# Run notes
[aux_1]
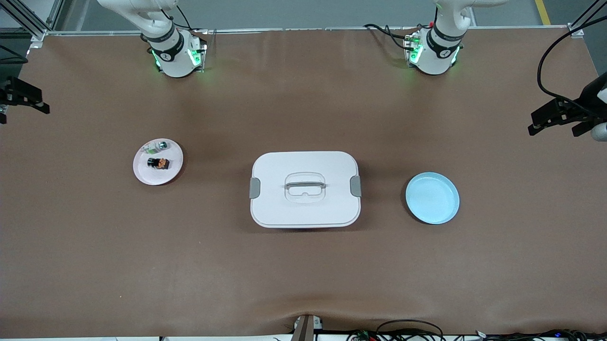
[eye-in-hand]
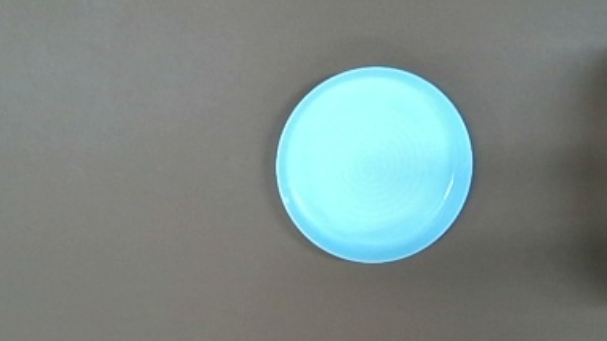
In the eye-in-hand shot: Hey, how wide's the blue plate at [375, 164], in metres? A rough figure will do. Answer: 0.19 meters
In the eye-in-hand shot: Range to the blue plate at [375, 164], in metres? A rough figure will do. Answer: 0.60 meters
